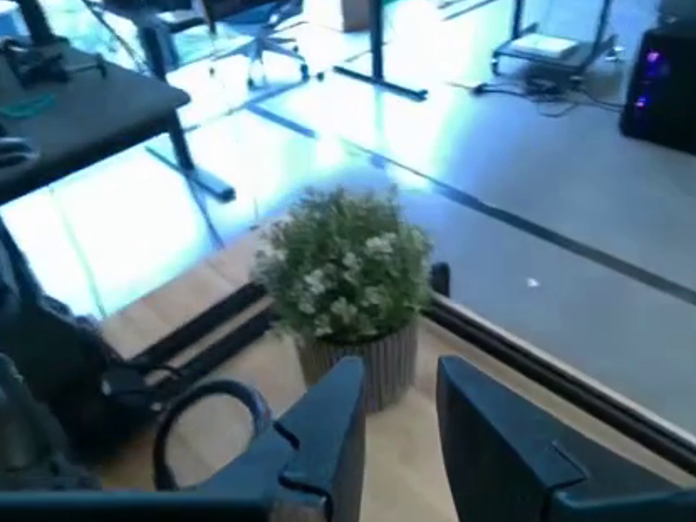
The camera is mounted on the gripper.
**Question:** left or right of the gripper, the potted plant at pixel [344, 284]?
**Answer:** Left

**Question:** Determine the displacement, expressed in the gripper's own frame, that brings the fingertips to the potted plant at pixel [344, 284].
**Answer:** 1.9 cm to the left, 10.7 cm down, 34.1 cm forward

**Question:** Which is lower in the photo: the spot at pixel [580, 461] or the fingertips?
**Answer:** The spot at pixel [580, 461]

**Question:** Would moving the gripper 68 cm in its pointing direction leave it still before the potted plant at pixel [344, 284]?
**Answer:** No

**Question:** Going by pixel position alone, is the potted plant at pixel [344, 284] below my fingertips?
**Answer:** No

